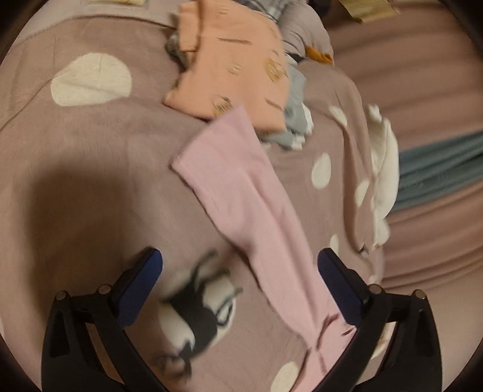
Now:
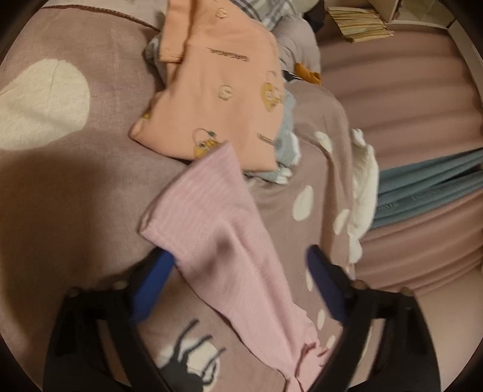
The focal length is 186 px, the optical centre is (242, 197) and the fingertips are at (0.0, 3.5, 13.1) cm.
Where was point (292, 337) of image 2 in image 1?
[314, 300]
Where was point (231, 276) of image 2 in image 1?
[250, 218]
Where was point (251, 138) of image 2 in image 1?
[260, 102]
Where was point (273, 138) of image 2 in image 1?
[282, 106]
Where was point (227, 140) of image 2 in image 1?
[240, 104]
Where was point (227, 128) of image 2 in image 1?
[239, 95]
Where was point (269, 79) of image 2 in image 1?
[271, 57]
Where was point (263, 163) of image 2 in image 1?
[273, 123]
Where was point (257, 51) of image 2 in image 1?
[259, 36]
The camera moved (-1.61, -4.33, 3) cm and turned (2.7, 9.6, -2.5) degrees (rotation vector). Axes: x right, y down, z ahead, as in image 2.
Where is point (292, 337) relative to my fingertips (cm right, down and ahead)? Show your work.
Match in image 1: (314, 300)
Lens distortion: too large to triangulate
Depth by eye ≈ 24.9 cm
Right of the camera ≈ 8.9 cm
Down from the camera ≈ 24.9 cm
Offset = (right, down, depth) - fingertips = (8.9, 24.9, 24.9) - (0.0, 3.5, 13.1) = (8.9, 21.4, 11.8) cm
Is that point where the fingertips would close? no
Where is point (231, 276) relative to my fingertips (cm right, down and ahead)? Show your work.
Match in image 1: (250, 218)
Lens distortion: too large to triangulate
Depth by eye ≈ 16.6 cm
Right of the camera ≈ -1.0 cm
Down from the camera ≈ 7.6 cm
Offset = (right, down, depth) - fingertips = (-1.0, 7.6, 16.6) - (0.0, 3.5, 13.1) = (-1.0, 4.1, 3.5) cm
Is that point where the fingertips would close? no
